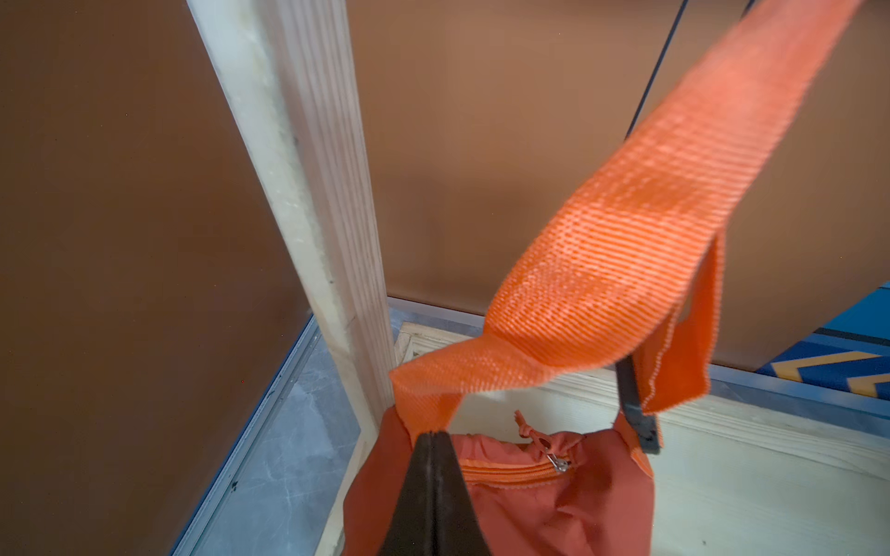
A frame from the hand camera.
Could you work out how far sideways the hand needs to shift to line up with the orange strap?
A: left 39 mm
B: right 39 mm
B
